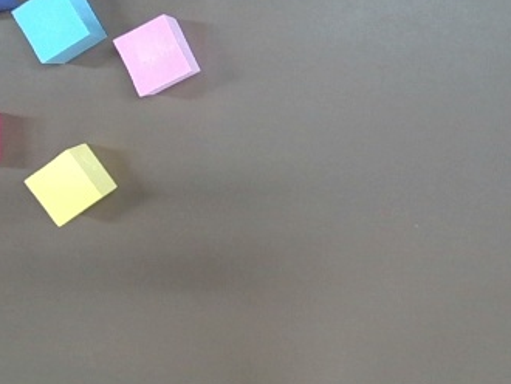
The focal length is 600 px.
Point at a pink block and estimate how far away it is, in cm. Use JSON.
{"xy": [158, 58], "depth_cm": 60.6}
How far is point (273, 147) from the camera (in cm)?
67.6
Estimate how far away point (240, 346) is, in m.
0.722
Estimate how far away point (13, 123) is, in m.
0.689
